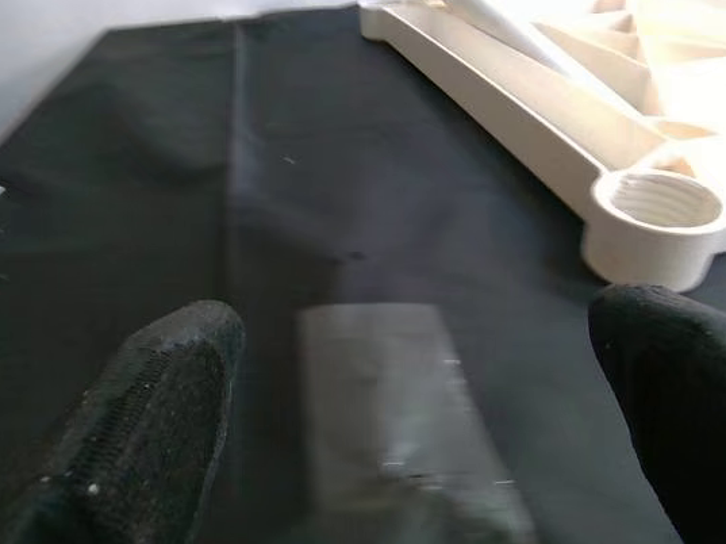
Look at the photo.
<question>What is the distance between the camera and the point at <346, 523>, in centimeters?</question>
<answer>15.3 centimeters.</answer>
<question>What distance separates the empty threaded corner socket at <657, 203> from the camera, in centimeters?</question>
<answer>The camera is 22.9 centimeters from the empty threaded corner socket at <657, 203>.</answer>
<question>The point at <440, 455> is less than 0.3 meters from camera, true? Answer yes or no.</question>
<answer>Yes.</answer>
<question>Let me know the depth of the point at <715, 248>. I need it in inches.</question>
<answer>Around 9.2 inches.</answer>
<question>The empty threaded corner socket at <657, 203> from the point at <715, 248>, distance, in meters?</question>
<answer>About 0.035 meters apart.</answer>
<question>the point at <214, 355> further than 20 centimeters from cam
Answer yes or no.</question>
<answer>No.</answer>
